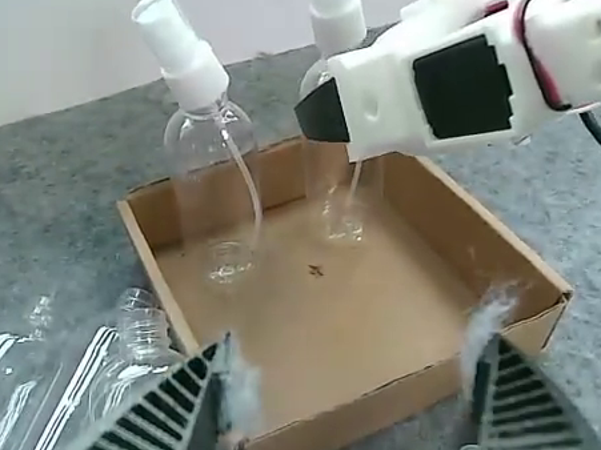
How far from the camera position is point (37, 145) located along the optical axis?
15.90 inches

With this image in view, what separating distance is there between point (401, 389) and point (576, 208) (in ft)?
0.594

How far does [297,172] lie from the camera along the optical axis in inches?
13.62

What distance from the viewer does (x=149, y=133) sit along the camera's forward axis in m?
0.411

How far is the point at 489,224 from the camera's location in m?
0.282

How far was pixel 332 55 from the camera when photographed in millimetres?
272

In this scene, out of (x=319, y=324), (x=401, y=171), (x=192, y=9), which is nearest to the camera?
(x=319, y=324)

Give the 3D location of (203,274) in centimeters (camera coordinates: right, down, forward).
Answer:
(-5.1, 2.6, 31.4)

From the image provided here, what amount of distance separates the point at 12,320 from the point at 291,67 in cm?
27.8

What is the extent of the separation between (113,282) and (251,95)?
0.624 feet

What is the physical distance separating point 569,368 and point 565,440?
0.203 m

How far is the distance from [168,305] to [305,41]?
1.003ft

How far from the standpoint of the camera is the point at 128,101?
440mm

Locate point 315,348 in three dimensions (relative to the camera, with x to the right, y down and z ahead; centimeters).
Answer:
(0.7, 5.8, 28.1)

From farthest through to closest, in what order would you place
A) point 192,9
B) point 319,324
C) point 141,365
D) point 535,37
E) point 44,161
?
1. point 192,9
2. point 44,161
3. point 319,324
4. point 141,365
5. point 535,37

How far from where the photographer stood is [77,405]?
26.1 cm

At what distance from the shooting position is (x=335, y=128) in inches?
9.20

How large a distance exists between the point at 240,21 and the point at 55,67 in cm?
13.8

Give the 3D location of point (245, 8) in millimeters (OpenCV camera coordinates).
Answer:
(-41, -159, 453)

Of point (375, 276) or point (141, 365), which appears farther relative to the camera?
point (375, 276)

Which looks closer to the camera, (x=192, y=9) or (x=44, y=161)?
(x=44, y=161)

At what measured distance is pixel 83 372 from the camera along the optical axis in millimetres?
273

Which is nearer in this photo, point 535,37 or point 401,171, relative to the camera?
point 535,37
